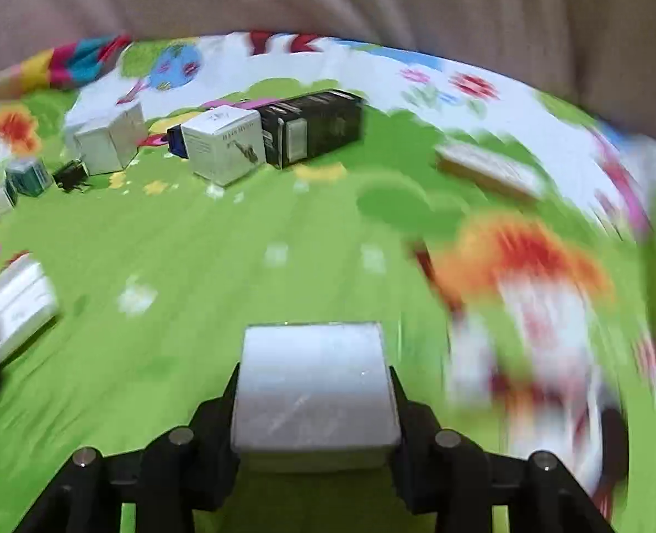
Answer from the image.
The white cube near [314, 388]: less than 51 millimeters from camera?
No
What distance separates point [458, 215] from the camera? Measure in millimeters.
199 millimeters from the camera.
Where along the depth axis is point [292, 268], counting from the camera? Measure in millimeters.
It's about 165 millimeters away.
Report the depth value at point [199, 268]. Measure in millimeters.
I'd say 164 millimeters.
